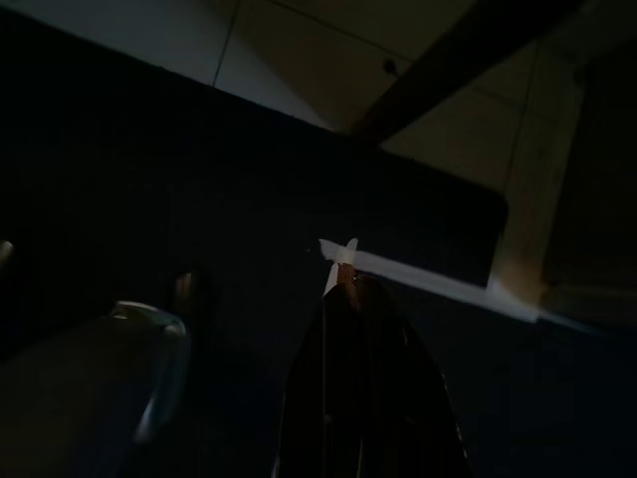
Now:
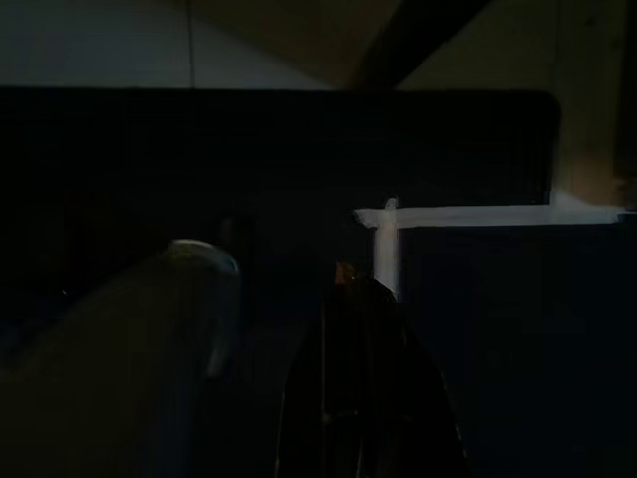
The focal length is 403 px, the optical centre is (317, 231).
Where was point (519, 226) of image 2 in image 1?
[456, 299]
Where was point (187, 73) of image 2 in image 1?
[213, 73]
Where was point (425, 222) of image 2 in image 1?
[378, 270]
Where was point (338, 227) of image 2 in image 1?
[300, 249]
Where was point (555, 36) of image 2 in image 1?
[518, 154]
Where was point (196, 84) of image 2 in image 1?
[216, 84]
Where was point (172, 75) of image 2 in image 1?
[197, 69]
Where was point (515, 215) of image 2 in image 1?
[455, 289]
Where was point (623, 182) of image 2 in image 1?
[547, 289]
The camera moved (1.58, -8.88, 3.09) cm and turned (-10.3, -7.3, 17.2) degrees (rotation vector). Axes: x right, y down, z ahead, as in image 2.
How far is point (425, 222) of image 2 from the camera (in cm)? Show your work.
In image 1: (378, 270)
Lens distortion: small
Without the rotation = (378, 270) rotated by (10.3, 7.3, -17.2) degrees = (430, 170)
Parallax in y = 170 - 222 = -52 px
Pixels from centre = 170 - 231 = -61 px
Depth = (focal length * move down - pixels from centre * move ahead) / parallax = (403 * (-8.88) - (-61) * 3.09) / (-52) = (-3578.64 - (-188.49)) / (-52) = -3390.15 / (-52) = 65.2 cm
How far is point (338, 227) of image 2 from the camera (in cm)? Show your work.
In image 1: (300, 249)
Lens distortion: small
Without the rotation = (300, 249) rotated by (10.3, 7.3, -17.2) degrees = (346, 174)
Parallax in y = 174 - 227 = -53 px
Pixels from centre = 174 - 231 = -57 px
Depth = (focal length * move down - pixels from centre * move ahead) / parallax = (403 * (-8.88) - (-57) * 3.09) / (-53) = (-3578.64 - (-176.13)) / (-53) = -3402.51 / (-53) = 64.2 cm
